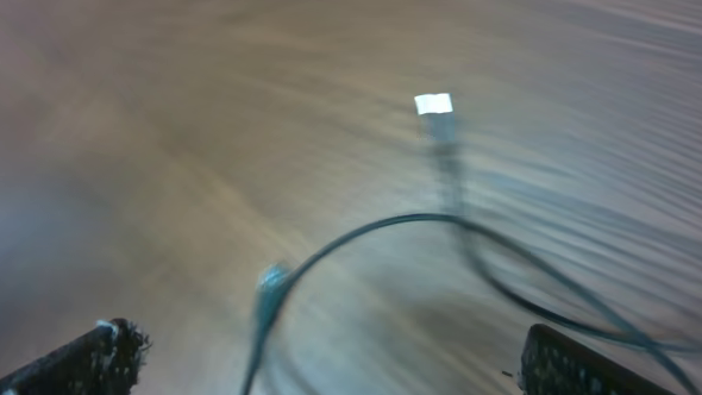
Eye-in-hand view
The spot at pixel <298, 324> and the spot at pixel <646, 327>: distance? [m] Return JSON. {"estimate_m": 0.199}
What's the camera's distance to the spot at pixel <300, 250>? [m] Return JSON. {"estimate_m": 0.264}
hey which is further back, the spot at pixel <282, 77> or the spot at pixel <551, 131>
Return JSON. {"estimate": "spot at pixel <282, 77>"}
